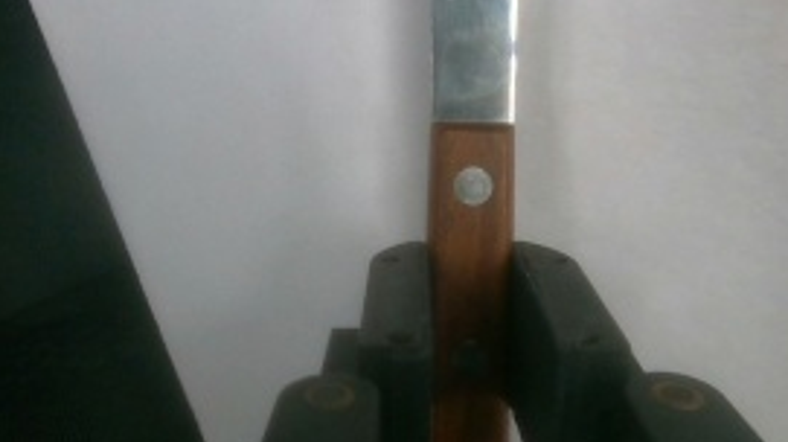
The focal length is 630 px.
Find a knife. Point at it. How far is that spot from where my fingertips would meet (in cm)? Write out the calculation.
Where the fingertips would meet: at (462, 287), depth ≈ 11.2 cm
Knife: at (475, 423), depth ≈ 8.8 cm
Ahead = object depth - fingertip depth = 8.8 - 11.2 = -2.4 cm
Right of the fingertips ≈ 0.0 cm
Down from the fingertips ≈ 1.7 cm
Total distance = √(ahead² + right² + down²) = √((-2.4)² + 0.0² + 1.7²) = 2.9 cm
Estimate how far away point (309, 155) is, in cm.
12.5
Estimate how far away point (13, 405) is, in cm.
19.8
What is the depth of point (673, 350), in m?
0.13
